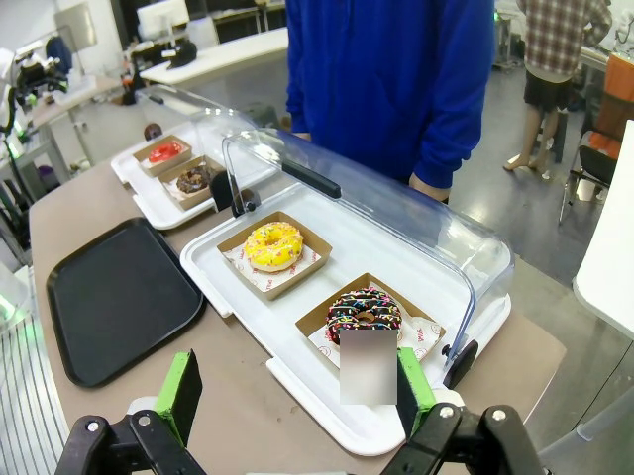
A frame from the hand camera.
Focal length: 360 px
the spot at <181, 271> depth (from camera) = 22.6 inches.
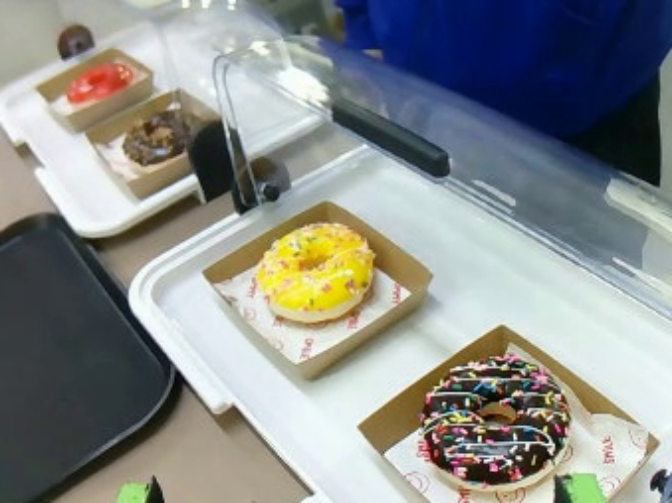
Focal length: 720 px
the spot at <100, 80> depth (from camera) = 35.0 inches.
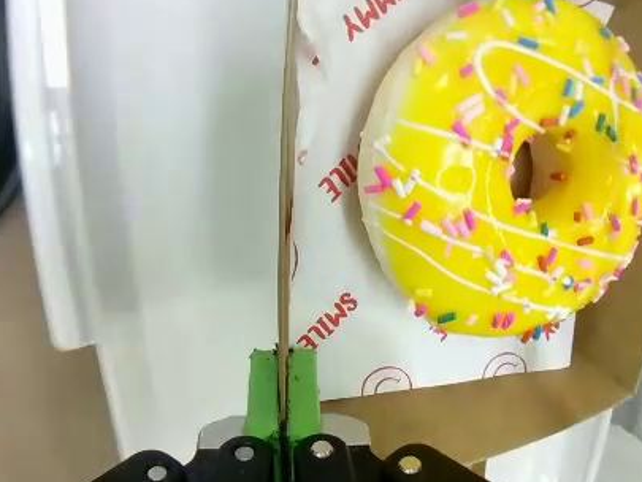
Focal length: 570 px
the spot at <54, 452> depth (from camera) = 8.8 inches.
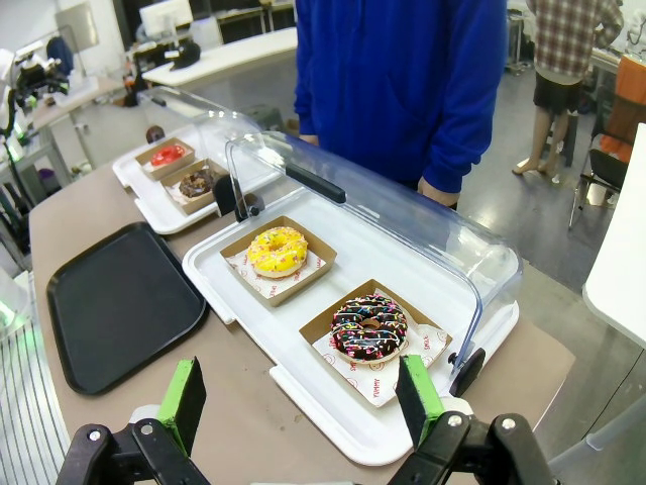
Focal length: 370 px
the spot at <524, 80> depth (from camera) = 145.5 inches.
